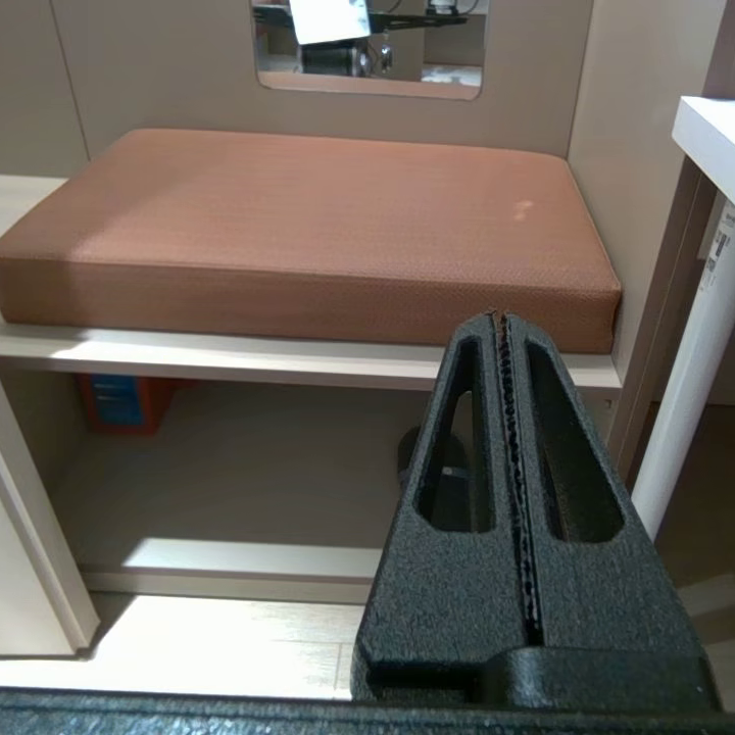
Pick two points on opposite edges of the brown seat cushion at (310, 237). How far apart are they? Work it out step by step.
Actual size ≈ 67.4 cm
Opposite edges: (18, 222), (604, 253)
Size in pixels = √((604 − 18)² + (253 − 222)²) = 587 px
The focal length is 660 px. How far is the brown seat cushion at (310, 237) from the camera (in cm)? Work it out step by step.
Depth = focal length × actual size ÷ size in pixels = 660 × 67.4 ÷ 587 = 75.8 cm
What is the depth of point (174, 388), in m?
1.193
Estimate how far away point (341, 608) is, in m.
0.953
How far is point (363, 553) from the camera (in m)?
0.961
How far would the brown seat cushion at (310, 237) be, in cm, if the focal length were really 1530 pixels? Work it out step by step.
Depth = focal length × actual size ÷ size in pixels = 1530 × 67.4 ÷ 587 = 175.7 cm
